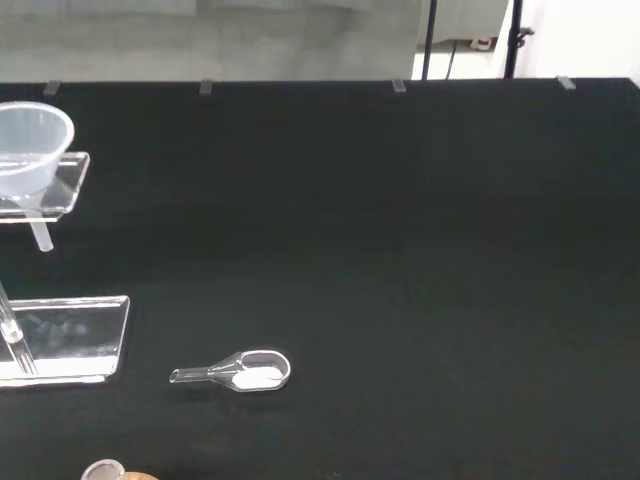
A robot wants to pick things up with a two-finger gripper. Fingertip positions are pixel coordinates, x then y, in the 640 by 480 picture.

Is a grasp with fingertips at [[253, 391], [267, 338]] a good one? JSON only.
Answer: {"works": true}

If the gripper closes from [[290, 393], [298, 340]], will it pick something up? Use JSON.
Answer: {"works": false, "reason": "slips"}

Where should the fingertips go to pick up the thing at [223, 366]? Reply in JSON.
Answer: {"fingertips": [[253, 393], [256, 340]]}

